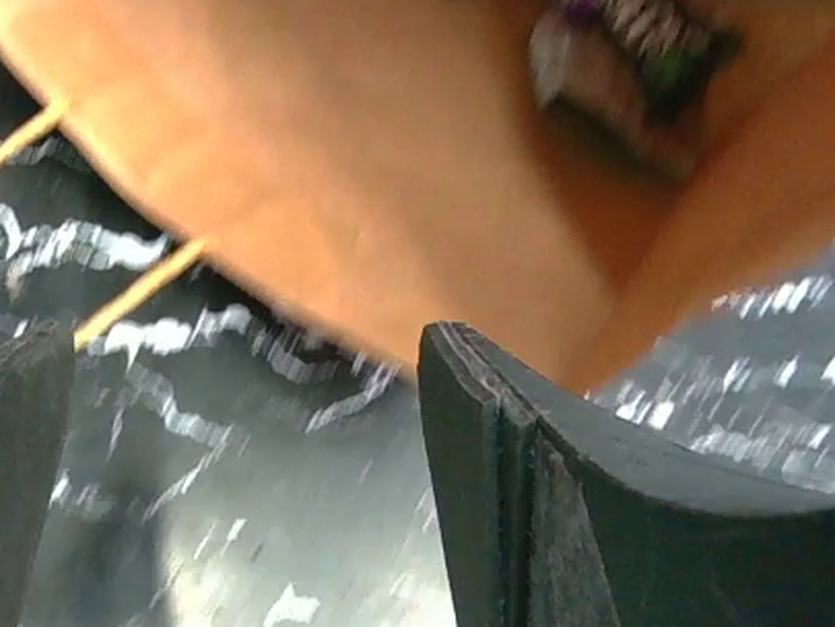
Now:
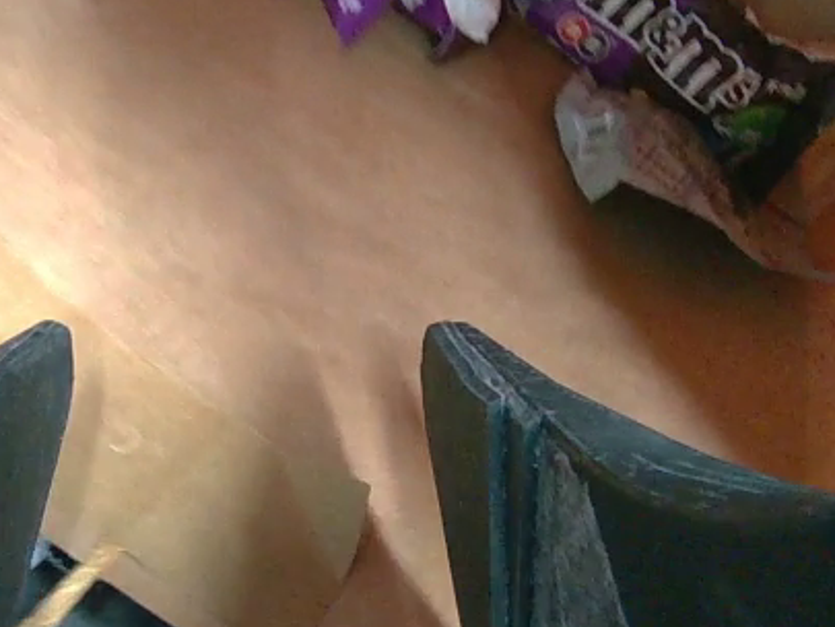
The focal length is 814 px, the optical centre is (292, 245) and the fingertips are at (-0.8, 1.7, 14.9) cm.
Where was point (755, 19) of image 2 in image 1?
out of view
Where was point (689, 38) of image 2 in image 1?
out of view
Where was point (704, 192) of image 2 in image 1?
[619, 110]
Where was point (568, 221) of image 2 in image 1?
[522, 115]
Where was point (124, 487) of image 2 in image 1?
[218, 207]
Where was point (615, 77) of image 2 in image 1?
[579, 18]
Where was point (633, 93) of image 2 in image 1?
[591, 33]
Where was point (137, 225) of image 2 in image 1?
[232, 69]
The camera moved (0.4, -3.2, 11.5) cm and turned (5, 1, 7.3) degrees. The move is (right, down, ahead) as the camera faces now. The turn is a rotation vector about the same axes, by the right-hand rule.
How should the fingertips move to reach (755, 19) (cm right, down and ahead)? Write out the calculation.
Same point in image 1: out of view, so can't triangulate
Depth by eye ≈ 27.6 cm
Right of the camera ≈ 15.9 cm
Down from the camera ≈ -7.7 cm
From the fingertips = (right, down, depth) − fingertips = (15.9, -7.7, 27.6) − (-0.8, 1.7, 14.9) = (16.7, -9.4, 12.7) cm
If I closed now, would that point be between the fingertips? no
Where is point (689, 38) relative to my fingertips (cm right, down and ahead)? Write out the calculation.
Same point in image 1: out of view, so can't triangulate
Depth by eye ≈ 28.3 cm
Right of the camera ≈ 14.0 cm
Down from the camera ≈ -7.3 cm
From the fingertips = (right, down, depth) − fingertips = (14.0, -7.3, 28.3) − (-0.8, 1.7, 14.9) = (14.8, -9.0, 13.4) cm
If I closed now, would that point be between the fingertips? no
